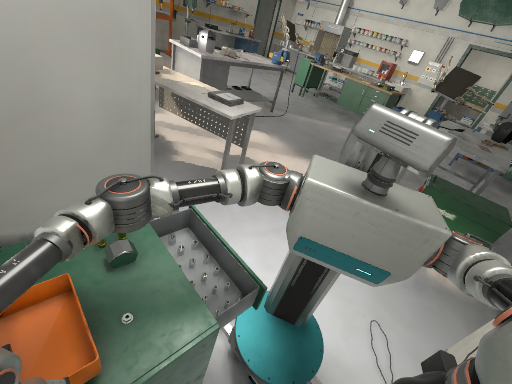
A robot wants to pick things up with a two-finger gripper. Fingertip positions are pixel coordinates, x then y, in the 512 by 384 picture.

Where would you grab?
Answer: [[104, 257], [137, 248]]

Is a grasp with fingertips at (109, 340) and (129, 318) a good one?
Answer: No

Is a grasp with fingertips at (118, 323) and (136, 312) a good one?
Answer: Yes

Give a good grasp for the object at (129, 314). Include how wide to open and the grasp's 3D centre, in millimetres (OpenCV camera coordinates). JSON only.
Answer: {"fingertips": [[117, 325], [136, 310]], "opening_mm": 53, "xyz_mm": [-328, 321, 634]}

